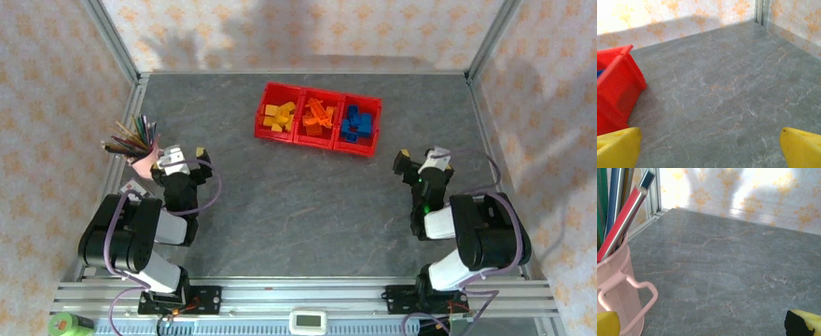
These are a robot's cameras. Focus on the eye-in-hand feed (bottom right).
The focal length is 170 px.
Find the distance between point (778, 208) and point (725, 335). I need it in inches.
About 14.9 inches.
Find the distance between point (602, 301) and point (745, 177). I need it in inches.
About 17.1 inches.
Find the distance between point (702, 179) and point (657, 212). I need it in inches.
About 6.3 inches.
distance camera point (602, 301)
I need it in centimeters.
About 10.4 centimeters.
